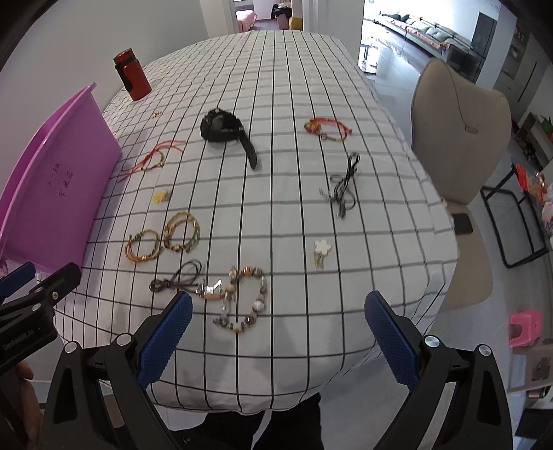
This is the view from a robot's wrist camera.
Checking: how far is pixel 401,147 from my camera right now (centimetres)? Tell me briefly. The estimated depth of pixel 401,147 from the camera is 32.6 centimetres.
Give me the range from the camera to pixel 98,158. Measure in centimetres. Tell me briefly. The distance from the camera to pixel 98,158 is 29.9 centimetres.
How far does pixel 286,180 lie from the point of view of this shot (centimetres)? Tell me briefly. From the viewpoint of this photo, pixel 286,180 is 30.2 centimetres away.
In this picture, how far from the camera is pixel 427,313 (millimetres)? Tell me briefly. Along the camera's viewing axis, pixel 427,313 is 243 millimetres out.
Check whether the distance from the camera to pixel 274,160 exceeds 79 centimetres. nope
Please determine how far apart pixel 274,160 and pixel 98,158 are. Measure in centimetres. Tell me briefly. Measured point to point, pixel 274,160 and pixel 98,158 are 33.9 centimetres apart.
